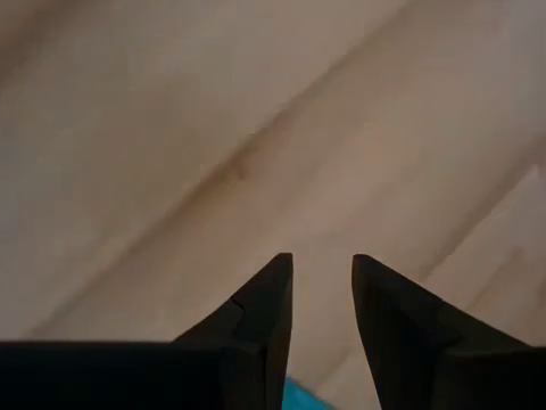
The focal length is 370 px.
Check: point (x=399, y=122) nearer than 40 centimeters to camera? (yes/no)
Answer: yes
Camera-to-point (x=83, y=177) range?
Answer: The distance from the camera to point (x=83, y=177) is 14 centimeters.
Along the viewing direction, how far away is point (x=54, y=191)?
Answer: Seen from the camera, point (x=54, y=191) lies at a depth of 14 centimeters.
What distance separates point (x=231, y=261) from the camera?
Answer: Measured from the camera, point (x=231, y=261) is 18 centimeters away.
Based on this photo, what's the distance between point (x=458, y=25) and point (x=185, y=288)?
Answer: Point (x=458, y=25) and point (x=185, y=288) are 20 centimeters apart.
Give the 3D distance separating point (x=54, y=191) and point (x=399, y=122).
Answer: Point (x=399, y=122) lies at a distance from point (x=54, y=191) of about 16 centimeters.
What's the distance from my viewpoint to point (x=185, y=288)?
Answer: From the viewpoint of this photo, point (x=185, y=288) is 17 centimeters away.
